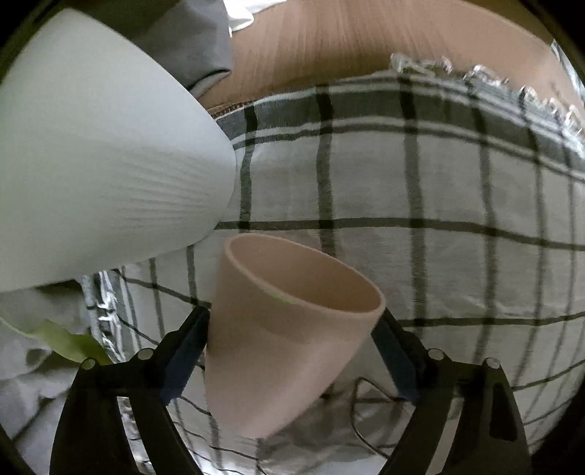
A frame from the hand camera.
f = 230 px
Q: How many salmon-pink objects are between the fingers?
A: Just one.
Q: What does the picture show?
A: A black two-fingered gripper is around a salmon-pink object over a grey checked cloth.
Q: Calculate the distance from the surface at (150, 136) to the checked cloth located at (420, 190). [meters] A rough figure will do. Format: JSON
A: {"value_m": 0.14}
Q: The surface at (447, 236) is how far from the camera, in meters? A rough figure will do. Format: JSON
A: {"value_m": 0.11}
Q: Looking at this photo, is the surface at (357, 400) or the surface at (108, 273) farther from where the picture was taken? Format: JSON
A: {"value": "surface at (108, 273)"}
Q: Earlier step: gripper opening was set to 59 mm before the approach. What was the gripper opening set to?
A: The gripper opening was set to 59 mm.
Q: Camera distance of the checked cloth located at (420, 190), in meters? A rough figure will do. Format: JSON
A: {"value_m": 0.11}
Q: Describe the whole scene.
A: A salmon-pink object with a flat, rounded top sits between two black gripper fingers, above a grey and black checked cloth with a lacy edge. A large white rounded shape fills the upper left, with a brown surface at the top. Some patterned fabric and a bit of green show at the left edge.
